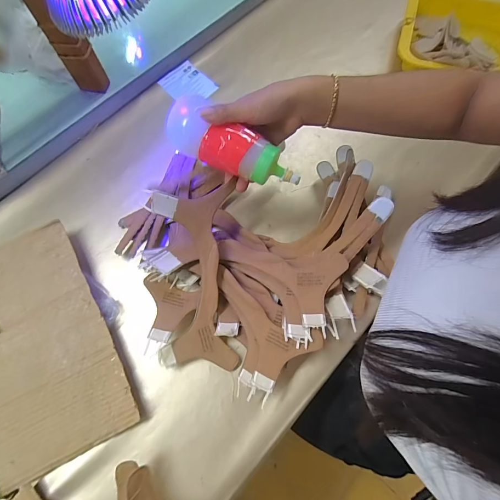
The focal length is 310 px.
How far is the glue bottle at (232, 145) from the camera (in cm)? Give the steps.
Edge pixels: (173, 103), (297, 184)
Physical size ≈ 16.7 cm
Apparent size = √((297 − 173)² + (184 − 103)²) = 148 px
Depth = focal length × physical size ÷ apparent size = 310 × 16.7 ÷ 148 = 35.0 cm
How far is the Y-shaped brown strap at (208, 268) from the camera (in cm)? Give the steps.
Edge pixels: (226, 181), (230, 371)
Physical size ≈ 23.5 cm
Apparent size = √((230 − 226)² + (371 − 181)²) = 190 px
Depth = focal length × physical size ÷ apparent size = 310 × 23.5 ÷ 190 = 38.3 cm
